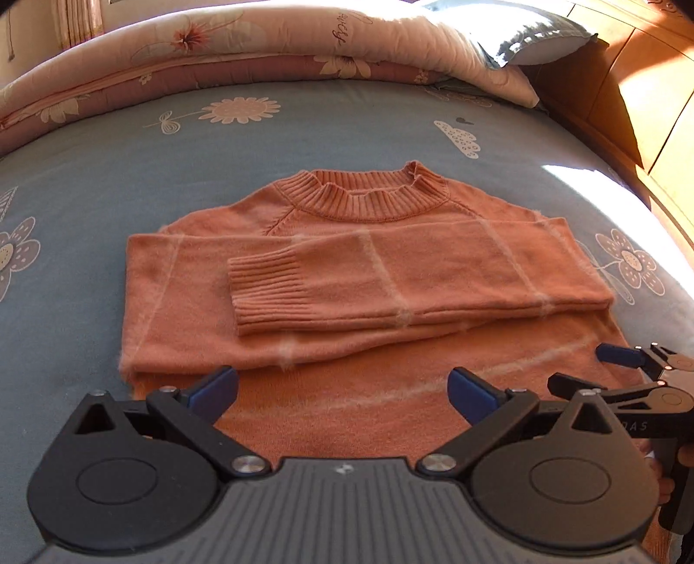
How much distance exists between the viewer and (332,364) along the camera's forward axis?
22.9 centimetres

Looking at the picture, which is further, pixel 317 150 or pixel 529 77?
pixel 529 77

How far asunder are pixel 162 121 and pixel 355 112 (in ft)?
1.18

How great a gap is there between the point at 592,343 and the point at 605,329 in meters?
0.04

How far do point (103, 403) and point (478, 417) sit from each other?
0.13m

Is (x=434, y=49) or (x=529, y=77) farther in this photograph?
(x=529, y=77)

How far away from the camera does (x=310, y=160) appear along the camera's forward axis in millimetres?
398

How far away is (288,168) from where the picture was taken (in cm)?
38.1

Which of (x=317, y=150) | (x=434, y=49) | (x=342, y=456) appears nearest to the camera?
(x=342, y=456)

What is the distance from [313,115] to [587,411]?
0.56m

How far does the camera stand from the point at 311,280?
0.26m

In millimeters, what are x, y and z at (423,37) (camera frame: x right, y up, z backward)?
(185, 596, -563)

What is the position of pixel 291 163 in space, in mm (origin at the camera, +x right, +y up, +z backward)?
(-67, 166, -389)

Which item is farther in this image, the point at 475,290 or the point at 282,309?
the point at 475,290

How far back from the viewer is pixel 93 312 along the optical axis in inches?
9.07

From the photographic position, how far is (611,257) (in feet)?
1.19

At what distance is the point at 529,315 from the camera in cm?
25.9

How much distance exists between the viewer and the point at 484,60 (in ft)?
2.00

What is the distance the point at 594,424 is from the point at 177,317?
25.7 centimetres

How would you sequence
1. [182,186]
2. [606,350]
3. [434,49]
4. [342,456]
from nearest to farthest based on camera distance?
[342,456], [606,350], [182,186], [434,49]

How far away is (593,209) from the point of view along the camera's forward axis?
0.44 metres

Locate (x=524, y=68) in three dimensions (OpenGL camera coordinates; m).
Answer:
(0.595, 0.738, -0.748)

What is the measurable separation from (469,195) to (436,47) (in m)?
0.50
